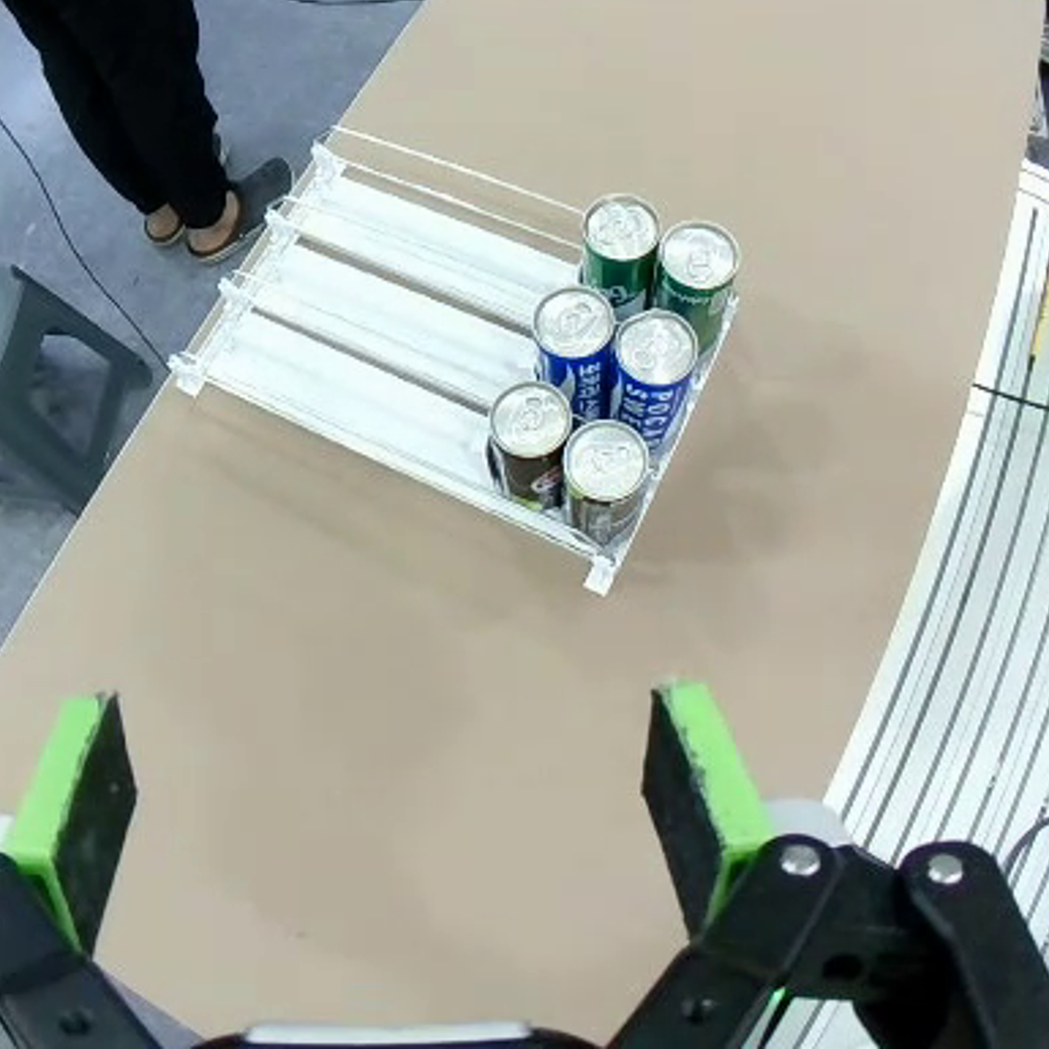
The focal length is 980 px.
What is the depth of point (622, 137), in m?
0.815
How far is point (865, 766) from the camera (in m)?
0.701
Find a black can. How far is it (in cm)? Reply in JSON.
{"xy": [529, 415], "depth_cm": 60.2}
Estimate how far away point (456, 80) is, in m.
0.869
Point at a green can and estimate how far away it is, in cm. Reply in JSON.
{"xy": [698, 252], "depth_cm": 60.6}
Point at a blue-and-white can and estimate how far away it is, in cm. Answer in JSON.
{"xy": [570, 320], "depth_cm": 60.4}
